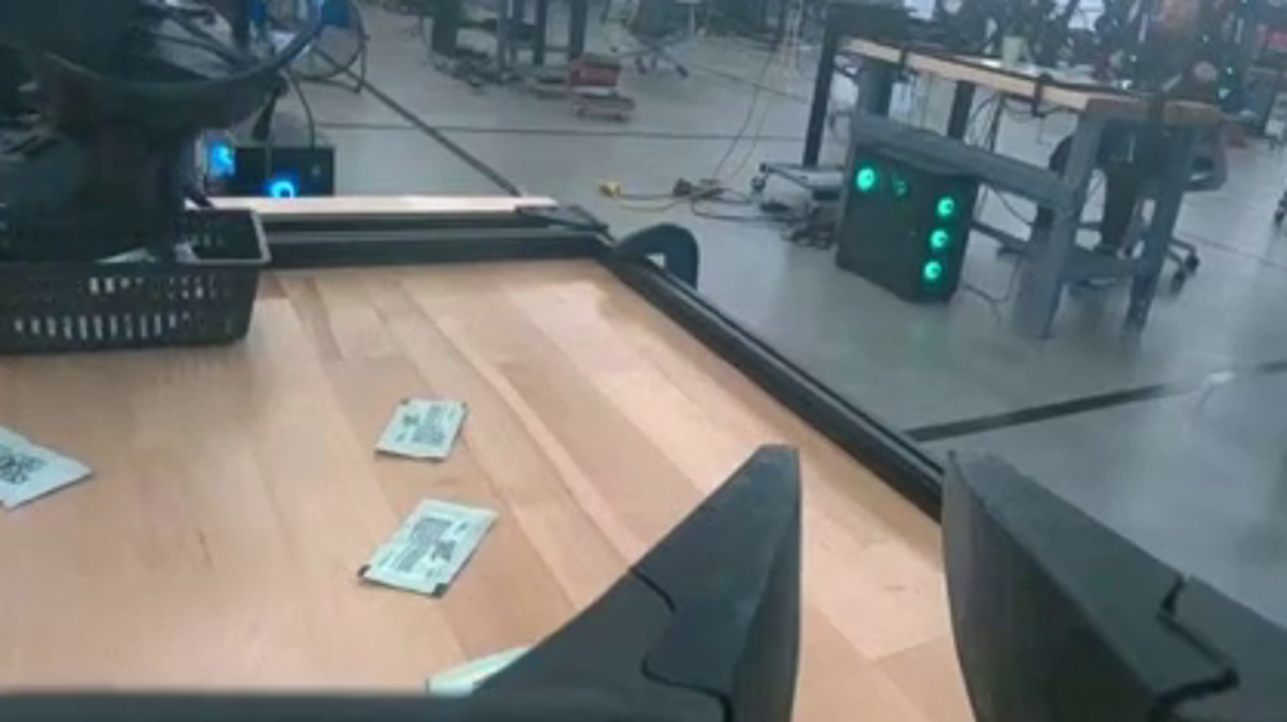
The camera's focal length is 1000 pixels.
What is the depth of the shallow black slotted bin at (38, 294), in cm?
53.2
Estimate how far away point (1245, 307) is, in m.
3.94
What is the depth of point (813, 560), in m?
0.46
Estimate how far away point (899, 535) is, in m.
0.49
